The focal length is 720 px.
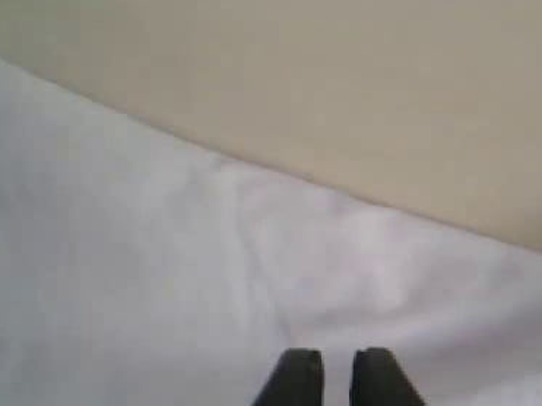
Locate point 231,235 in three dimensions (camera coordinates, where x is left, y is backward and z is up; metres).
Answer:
(0.013, -0.239, -0.011)

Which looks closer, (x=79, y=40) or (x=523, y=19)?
(x=523, y=19)

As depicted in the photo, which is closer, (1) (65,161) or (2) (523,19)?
(2) (523,19)

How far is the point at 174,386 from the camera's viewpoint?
24.3 cm

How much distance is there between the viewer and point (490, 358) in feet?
0.698

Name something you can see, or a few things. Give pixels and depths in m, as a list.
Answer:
- shirt [91,247]: 0.253 m

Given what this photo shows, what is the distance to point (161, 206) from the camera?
9.70 inches

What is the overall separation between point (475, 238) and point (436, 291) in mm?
20

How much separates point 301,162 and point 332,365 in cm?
6.6

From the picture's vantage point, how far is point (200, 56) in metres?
0.244

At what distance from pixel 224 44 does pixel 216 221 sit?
0.192 feet

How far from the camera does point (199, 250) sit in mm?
242

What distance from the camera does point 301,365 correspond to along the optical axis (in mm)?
108

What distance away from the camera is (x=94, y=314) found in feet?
0.827

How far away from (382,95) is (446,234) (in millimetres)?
48

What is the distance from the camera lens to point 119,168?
251mm

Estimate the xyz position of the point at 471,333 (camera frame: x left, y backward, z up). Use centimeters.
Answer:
(-6.1, -21.5, -4.0)
